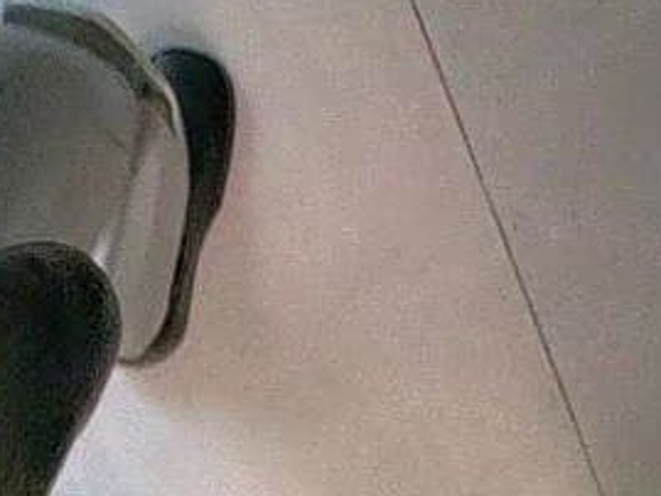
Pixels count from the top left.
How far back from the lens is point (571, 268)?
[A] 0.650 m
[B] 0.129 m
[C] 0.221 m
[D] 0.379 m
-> A
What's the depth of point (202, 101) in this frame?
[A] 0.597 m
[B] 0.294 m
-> A
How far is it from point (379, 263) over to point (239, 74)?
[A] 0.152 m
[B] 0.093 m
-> A
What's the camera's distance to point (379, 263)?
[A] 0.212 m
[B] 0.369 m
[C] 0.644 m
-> C
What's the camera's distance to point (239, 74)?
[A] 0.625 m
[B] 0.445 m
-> A
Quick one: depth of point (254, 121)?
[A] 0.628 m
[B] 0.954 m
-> A
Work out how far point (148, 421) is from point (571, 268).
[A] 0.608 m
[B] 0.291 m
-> B
